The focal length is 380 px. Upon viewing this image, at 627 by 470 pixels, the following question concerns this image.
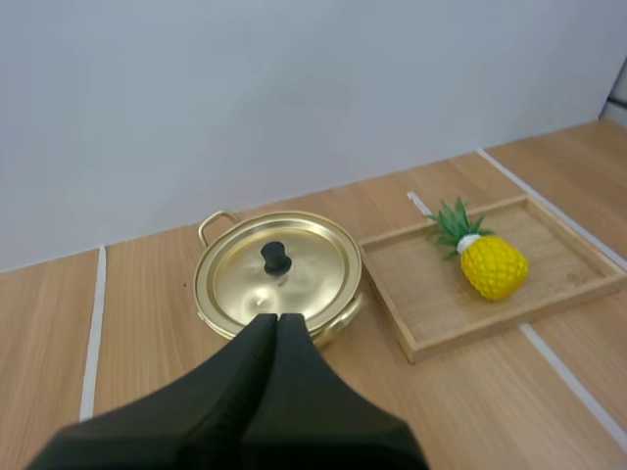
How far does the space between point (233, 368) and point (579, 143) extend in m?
0.758

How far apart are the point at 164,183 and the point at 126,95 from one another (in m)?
0.124

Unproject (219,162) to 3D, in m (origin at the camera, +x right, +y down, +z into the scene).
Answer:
(-0.135, -0.097, 0.513)

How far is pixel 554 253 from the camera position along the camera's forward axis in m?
0.464

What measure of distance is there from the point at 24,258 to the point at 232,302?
0.351 metres

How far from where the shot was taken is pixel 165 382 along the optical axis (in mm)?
384

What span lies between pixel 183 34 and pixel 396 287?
14.19 inches

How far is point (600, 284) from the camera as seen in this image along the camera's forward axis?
0.407 m

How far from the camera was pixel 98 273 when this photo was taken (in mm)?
501

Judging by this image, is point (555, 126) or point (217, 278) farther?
point (555, 126)

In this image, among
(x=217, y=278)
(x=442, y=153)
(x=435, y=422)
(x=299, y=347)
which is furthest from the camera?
(x=442, y=153)

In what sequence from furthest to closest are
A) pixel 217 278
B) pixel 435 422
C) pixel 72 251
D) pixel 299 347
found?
pixel 72 251, pixel 217 278, pixel 435 422, pixel 299 347

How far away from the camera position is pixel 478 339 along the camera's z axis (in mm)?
392

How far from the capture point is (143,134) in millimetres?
455

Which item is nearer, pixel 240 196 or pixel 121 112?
pixel 121 112

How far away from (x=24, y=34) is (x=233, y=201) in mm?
291

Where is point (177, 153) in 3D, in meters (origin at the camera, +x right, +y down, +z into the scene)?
(-0.182, -0.103, 0.485)

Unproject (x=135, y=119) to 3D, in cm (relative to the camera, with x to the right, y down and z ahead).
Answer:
(-21.5, -13.3, 44.0)

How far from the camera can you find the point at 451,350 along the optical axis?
0.389 meters

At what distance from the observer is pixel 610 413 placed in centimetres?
33.5

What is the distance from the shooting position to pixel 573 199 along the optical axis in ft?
1.792

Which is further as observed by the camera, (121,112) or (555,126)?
(555,126)

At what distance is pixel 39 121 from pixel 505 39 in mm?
596
